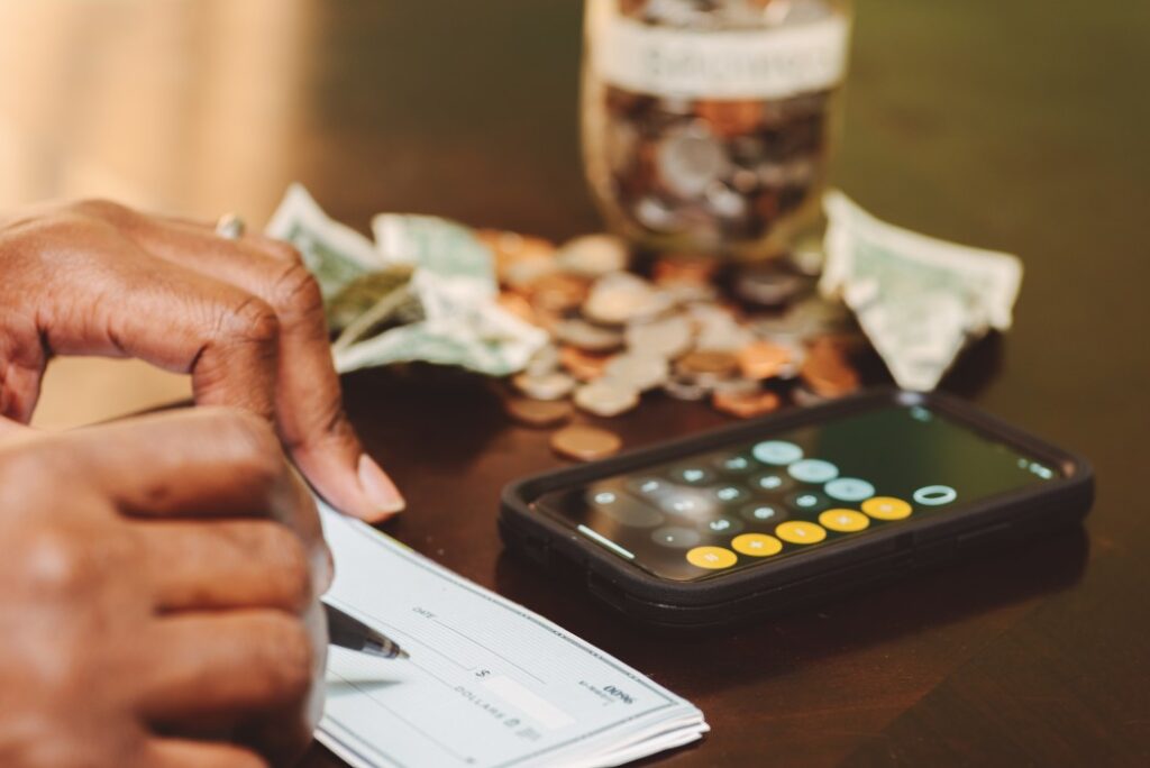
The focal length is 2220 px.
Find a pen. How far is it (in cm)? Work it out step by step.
Pixel: (359, 636)
Opposite edges: (323, 610), (405, 658)
Size in pixels = √((405 − 323)² + (658 − 610)²) = 95 px
True size ≈ 2.0 cm
Distance from the camera = focal length × true size / size in pixels = 2220 × 2.0 / 95 = 46.7 cm
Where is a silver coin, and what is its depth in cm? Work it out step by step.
Pixel: (623, 299)
Opposite edges: (583, 302), (669, 296)
Size in pixels = √((669 − 583)² + (302 − 296)²) = 86 px
True size ≈ 2.7 cm
Distance from the camera = focal length × true size / size in pixels = 2220 × 2.7 / 86 = 69.7 cm
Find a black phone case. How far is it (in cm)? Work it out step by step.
Pixel: (812, 564)
Opposite edges: (513, 549), (1093, 490)
Size in pixels = √((1093 − 513)² + (549 − 490)²) = 583 px
True size ≈ 13.7 cm
Distance from the camera = focal length × true size / size in pixels = 2220 × 13.7 / 583 = 52.2 cm
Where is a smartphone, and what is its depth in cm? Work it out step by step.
Pixel: (794, 505)
Opposite edges: (509, 546), (1088, 464)
Size in pixels = √((1088 − 509)² + (546 − 464)²) = 585 px
True size ≈ 14.2 cm
Distance from the camera = focal length × true size / size in pixels = 2220 × 14.2 / 585 = 53.9 cm
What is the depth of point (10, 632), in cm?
40.1
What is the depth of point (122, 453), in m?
0.42
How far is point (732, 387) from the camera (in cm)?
62.7
